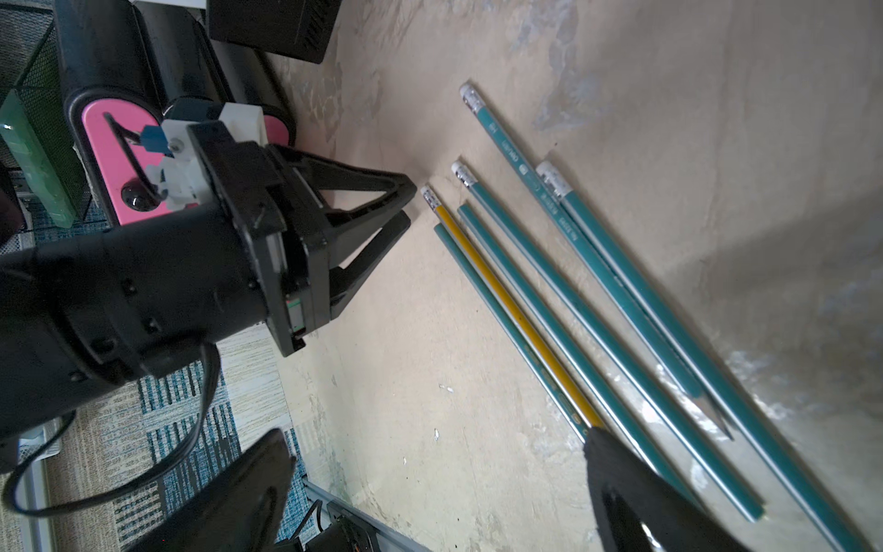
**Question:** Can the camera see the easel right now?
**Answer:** no

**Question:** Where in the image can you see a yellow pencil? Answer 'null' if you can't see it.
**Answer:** x=516, y=316

